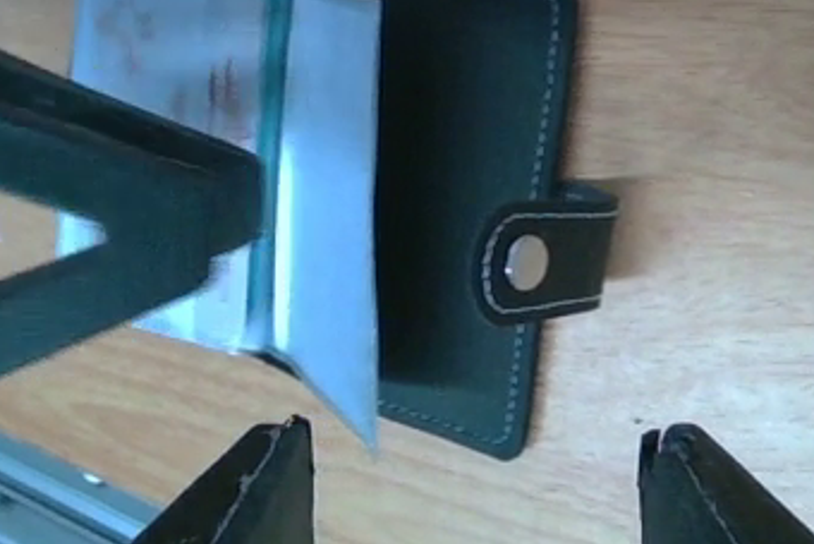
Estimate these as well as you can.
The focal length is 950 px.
The card holder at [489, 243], left or right of the fingertips, and how much?
Answer: Right 0.2 cm
Distance the end effector must still advance to come level with the card holder?
Answer: Approximately 6.6 cm
